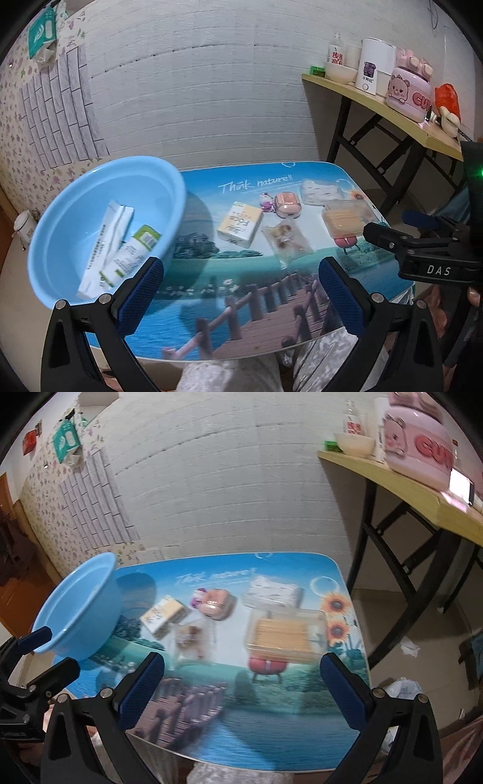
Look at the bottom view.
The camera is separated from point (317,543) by 727 mm.
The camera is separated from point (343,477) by 490 mm.
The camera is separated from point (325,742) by 126 mm.
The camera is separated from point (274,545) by 784 mm.
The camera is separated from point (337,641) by 206 mm.
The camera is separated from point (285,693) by 174 mm.
